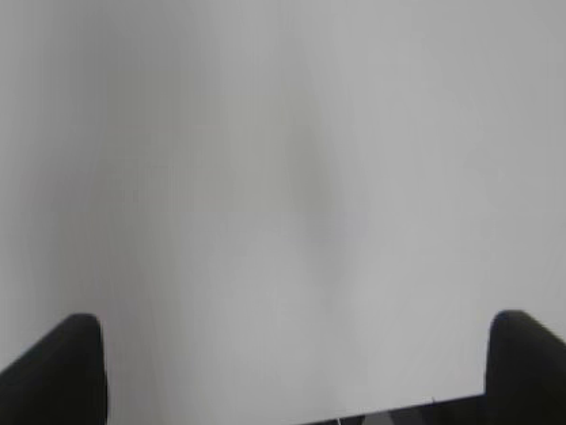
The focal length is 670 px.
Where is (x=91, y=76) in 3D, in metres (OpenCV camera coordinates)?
(-0.090, -0.064, 0.311)

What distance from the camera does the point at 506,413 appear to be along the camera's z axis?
112 mm

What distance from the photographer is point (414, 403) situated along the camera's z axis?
0.32m

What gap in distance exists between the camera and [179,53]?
30.9 cm

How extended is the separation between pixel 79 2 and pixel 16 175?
8.7cm

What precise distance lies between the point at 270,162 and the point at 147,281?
0.265 ft

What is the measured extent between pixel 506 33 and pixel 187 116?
0.500 feet

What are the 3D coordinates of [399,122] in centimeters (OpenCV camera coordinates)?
(5.4, -4.2, 30.8)

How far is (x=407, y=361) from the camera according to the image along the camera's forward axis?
1.030 feet

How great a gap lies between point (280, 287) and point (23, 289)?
4.75 inches

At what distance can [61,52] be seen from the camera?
1.020 ft

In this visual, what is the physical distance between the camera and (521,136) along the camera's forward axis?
1.006 ft

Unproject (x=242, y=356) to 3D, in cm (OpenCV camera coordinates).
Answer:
(-1.9, 6.7, 31.7)

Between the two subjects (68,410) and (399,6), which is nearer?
(68,410)

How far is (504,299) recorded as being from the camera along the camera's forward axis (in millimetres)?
311

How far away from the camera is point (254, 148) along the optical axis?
12.26 inches

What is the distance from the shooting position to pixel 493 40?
0.30 meters

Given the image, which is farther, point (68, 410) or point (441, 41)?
point (441, 41)

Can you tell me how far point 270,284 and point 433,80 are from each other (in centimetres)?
12.1
